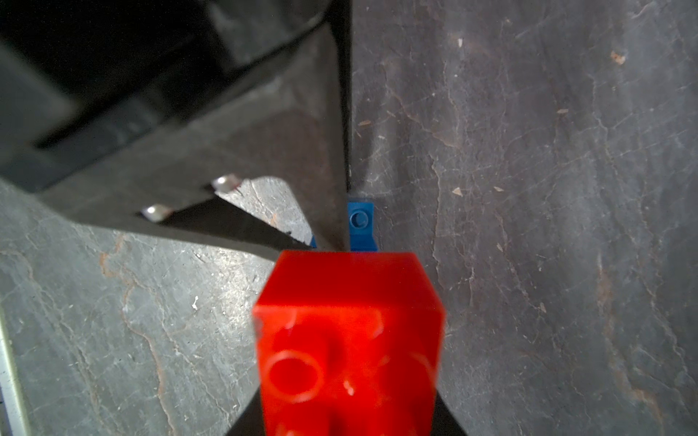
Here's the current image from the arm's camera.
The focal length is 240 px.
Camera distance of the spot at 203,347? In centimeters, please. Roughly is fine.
15
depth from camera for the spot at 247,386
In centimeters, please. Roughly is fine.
16
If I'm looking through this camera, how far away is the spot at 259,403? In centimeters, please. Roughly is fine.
6
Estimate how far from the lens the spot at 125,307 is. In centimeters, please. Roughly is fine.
15
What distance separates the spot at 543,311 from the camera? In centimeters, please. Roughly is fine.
15
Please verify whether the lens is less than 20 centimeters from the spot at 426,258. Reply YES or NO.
YES
